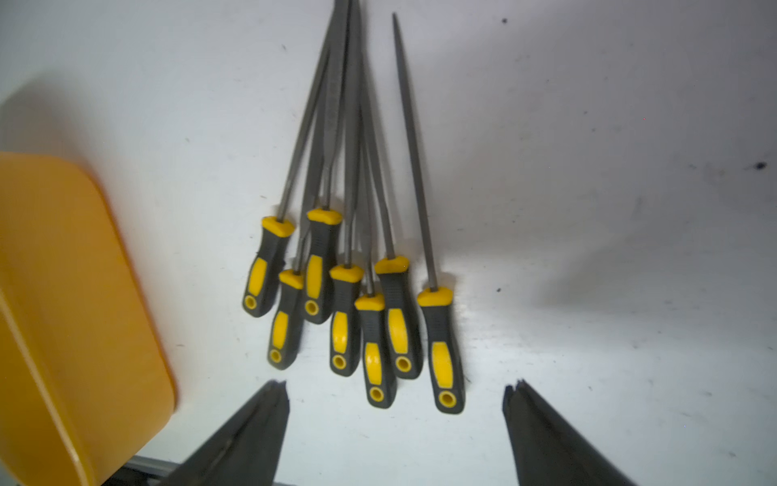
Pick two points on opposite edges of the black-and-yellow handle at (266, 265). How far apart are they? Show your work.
Real span ≈ 6.0 cm
Edges: (253, 316), (279, 221)
Span in pixels = sqrt((279 - 253)^2 + (316 - 221)^2) = 98 px
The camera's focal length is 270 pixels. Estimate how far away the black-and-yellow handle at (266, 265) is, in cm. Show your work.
Distance from the camera = focal length * real span / span in pixels = 270 * 6.0 / 98 = 16.5 cm
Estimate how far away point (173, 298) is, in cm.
21.1
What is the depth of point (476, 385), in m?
0.14
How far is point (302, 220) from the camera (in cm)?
15.4
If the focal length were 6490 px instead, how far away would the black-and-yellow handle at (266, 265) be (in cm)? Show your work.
Distance from the camera = focal length * real span / span in pixels = 6490 * 6.0 / 98 = 397.3 cm
